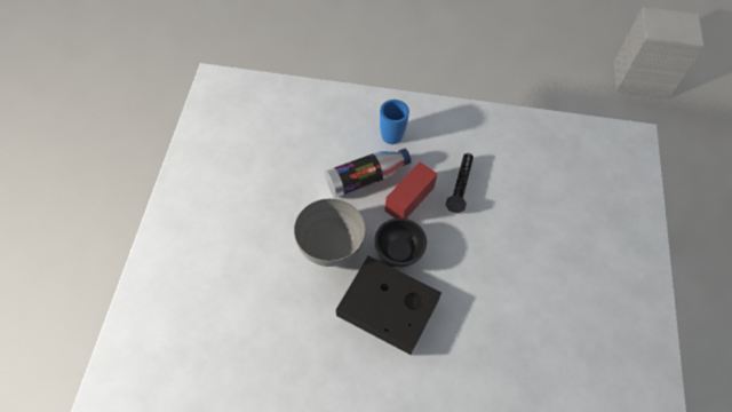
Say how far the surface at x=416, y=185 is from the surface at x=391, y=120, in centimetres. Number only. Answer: 13
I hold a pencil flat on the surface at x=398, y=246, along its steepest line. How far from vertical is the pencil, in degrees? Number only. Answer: 90
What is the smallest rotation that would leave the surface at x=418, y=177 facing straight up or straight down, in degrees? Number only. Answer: 0
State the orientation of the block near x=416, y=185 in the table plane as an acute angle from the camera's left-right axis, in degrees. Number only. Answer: 51
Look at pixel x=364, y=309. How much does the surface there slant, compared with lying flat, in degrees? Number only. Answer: 0
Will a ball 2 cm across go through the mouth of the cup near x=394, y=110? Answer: yes
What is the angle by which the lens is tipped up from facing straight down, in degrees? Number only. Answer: 30
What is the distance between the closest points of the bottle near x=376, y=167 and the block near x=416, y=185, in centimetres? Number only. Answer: 2
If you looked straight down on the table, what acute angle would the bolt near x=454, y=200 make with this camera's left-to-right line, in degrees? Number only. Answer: 73
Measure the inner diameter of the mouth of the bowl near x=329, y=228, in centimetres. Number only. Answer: 12
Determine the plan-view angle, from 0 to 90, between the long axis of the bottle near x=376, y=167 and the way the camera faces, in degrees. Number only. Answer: 62
